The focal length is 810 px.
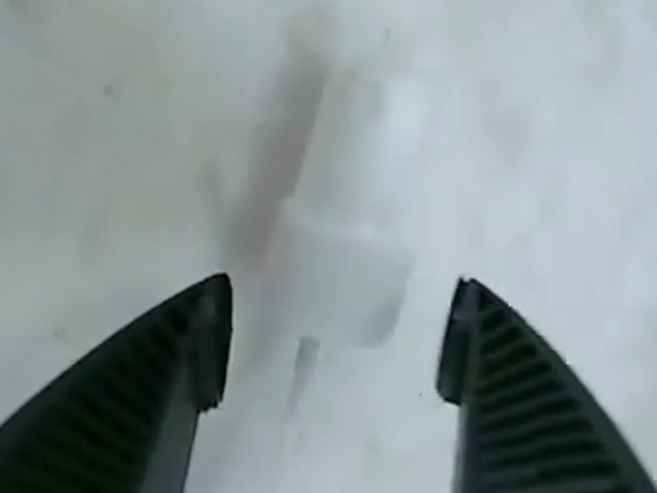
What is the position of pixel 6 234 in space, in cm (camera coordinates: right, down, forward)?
(-5.6, -0.2, 13.9)

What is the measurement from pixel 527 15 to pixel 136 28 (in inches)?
2.57

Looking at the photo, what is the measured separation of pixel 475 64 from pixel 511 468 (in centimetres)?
7.2

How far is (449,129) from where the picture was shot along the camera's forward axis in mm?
143

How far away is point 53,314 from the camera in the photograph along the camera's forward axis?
144mm

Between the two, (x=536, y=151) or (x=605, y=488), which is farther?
(x=536, y=151)

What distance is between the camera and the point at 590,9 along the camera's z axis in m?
0.139

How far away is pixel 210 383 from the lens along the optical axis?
0.124 meters

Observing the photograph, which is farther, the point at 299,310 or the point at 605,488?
the point at 299,310

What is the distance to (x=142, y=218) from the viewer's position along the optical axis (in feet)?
0.463

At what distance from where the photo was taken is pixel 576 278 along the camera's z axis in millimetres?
153

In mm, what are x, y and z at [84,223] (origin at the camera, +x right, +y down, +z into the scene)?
(-42, -4, 140)

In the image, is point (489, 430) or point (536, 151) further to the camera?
point (536, 151)

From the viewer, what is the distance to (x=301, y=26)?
0.440ft

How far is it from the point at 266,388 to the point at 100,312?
0.111ft

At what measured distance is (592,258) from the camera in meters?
0.152

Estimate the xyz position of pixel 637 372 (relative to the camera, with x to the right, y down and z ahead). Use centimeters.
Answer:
(5.9, 2.4, 16.1)

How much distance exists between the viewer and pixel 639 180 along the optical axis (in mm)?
149

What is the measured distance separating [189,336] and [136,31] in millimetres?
51

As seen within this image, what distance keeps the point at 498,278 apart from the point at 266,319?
4.3 cm

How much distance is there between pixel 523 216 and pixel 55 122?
84 millimetres
